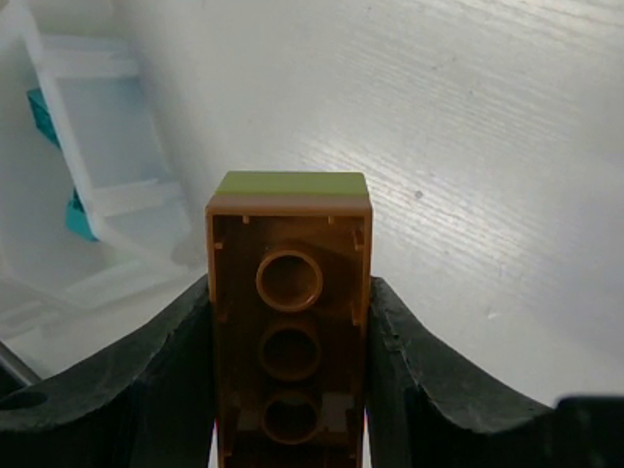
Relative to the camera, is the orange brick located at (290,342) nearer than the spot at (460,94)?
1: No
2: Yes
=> 2
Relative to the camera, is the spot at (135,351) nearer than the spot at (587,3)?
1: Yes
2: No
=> 1
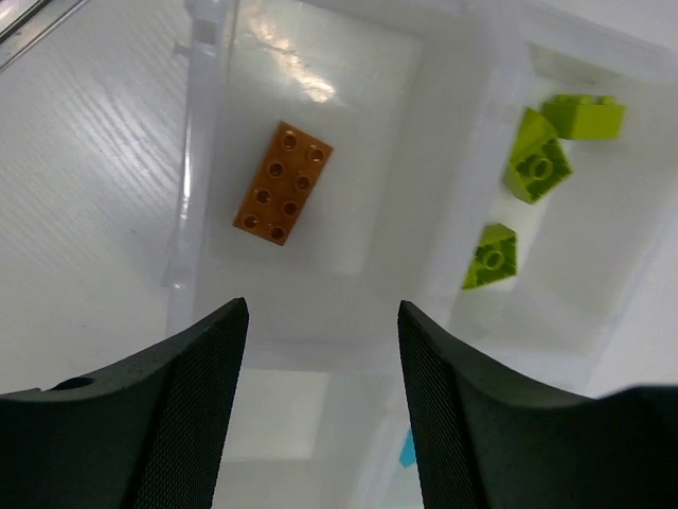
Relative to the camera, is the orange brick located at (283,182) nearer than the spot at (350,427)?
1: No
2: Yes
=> 2
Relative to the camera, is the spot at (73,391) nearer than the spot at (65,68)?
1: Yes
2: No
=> 1
